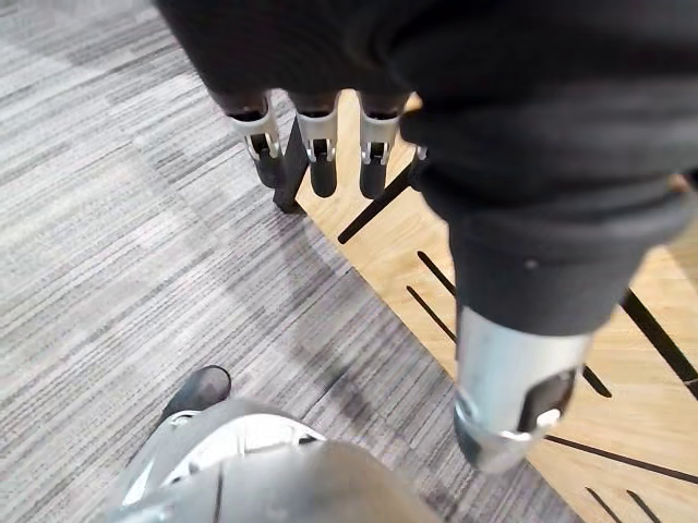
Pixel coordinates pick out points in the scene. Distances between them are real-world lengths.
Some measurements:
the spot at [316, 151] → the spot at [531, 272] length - 14.3cm
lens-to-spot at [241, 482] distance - 14.4cm
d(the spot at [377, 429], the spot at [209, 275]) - 40.3cm
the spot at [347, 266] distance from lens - 64.8cm
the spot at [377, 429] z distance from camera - 59.1cm
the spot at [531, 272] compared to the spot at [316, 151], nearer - the spot at [531, 272]
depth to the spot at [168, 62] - 63.3cm
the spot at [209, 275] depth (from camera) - 56.6cm
